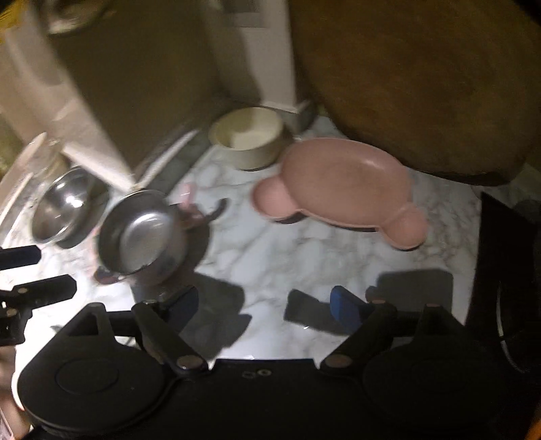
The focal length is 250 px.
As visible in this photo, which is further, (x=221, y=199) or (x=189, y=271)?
(x=221, y=199)

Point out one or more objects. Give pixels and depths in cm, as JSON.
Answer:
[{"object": "deeper steel bowl", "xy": [64, 206], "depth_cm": 43.7}, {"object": "shallow steel dish", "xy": [142, 234], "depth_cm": 33.7}, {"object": "cream bowl", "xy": [250, 135], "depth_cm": 45.1}, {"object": "pink bear-shaped plate", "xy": [342, 190], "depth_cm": 36.8}]

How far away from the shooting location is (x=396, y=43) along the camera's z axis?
0.679ft

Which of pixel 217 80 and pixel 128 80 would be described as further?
pixel 217 80

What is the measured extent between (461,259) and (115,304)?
1.723ft

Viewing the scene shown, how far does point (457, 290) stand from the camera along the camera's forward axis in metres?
0.268

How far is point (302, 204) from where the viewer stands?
13.57 inches

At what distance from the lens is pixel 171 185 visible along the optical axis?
40.7 cm

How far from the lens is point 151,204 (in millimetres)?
332

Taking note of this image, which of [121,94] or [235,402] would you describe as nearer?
[235,402]

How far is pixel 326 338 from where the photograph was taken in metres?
0.271

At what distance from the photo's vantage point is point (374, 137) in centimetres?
36.4

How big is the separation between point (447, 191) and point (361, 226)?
0.660 feet

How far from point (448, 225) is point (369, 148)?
17.8cm

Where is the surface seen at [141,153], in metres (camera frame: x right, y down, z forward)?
(-0.189, -0.117, 0.339)

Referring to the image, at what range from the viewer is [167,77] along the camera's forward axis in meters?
0.311

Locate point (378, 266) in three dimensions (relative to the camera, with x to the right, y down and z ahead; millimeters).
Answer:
(149, 49, 306)

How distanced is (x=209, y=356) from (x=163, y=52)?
1.387ft
